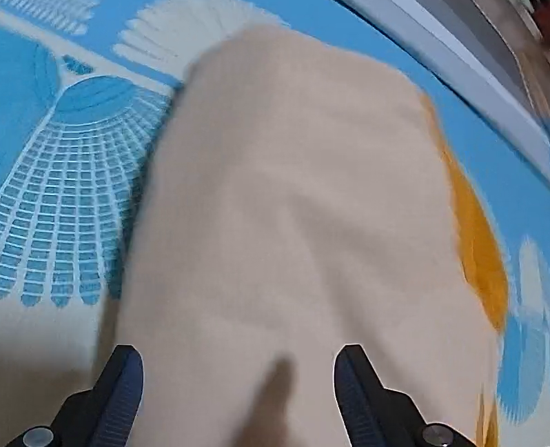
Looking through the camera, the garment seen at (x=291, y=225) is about 17.5 centimeters away.
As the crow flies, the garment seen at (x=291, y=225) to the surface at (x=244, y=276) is 3.1 centimeters.
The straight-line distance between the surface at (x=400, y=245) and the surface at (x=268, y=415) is 10.5 centimeters.
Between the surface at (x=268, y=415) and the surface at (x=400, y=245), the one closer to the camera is the surface at (x=268, y=415).
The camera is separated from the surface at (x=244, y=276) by 16.0 centimeters.
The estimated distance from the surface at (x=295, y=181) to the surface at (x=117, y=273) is 10.2 centimeters.
